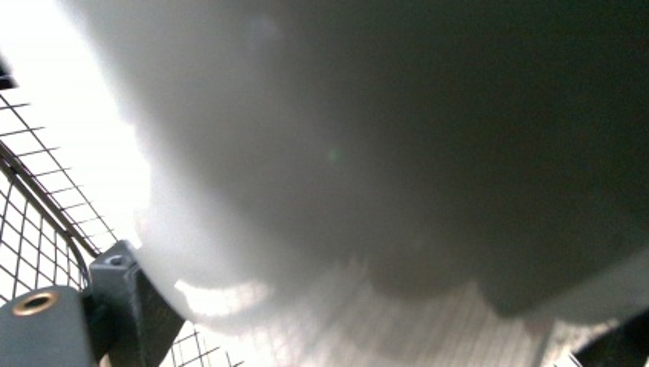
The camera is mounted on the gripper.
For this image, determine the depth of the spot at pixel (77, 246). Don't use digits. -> twenty centimetres
